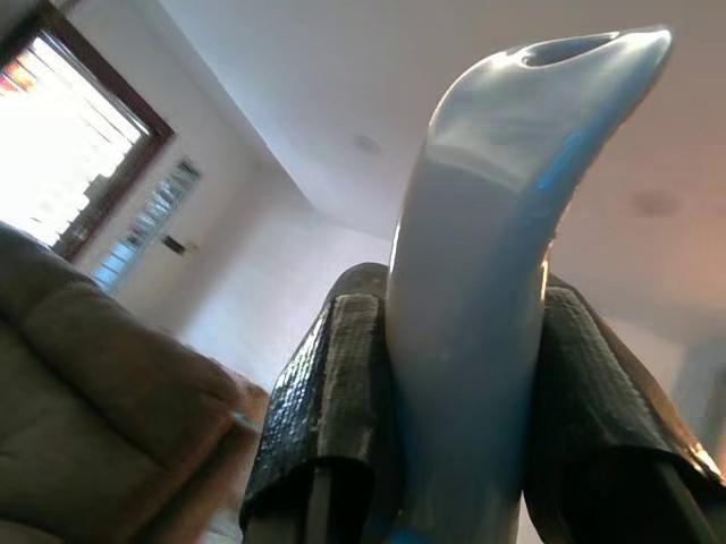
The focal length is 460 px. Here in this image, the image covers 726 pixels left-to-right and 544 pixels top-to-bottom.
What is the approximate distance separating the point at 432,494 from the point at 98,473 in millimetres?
932

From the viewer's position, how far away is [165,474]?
814 millimetres

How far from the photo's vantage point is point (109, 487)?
791 mm

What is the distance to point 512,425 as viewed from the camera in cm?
6.2

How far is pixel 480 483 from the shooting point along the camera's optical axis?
0.064m

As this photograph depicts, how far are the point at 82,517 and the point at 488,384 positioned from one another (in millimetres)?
954

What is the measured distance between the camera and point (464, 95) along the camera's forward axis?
70 millimetres

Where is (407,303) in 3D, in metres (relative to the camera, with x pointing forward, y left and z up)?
(0.063, -0.006, -0.005)

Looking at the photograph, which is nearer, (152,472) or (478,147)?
(478,147)

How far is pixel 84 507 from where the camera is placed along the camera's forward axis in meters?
0.776

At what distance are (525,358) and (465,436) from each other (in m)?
0.014

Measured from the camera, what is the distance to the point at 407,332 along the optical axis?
0.208ft

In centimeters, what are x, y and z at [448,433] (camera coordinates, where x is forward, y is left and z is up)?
(6.4, -1.2, -2.3)

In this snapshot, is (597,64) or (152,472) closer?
(597,64)

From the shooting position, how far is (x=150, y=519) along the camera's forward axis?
2.660 feet

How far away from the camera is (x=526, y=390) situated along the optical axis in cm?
6.1

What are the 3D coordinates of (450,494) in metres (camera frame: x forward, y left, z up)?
(0.065, -0.012, -0.032)

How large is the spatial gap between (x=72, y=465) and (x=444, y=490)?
3.138ft

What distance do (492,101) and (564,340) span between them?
35 mm

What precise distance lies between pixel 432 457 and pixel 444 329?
2.0 cm
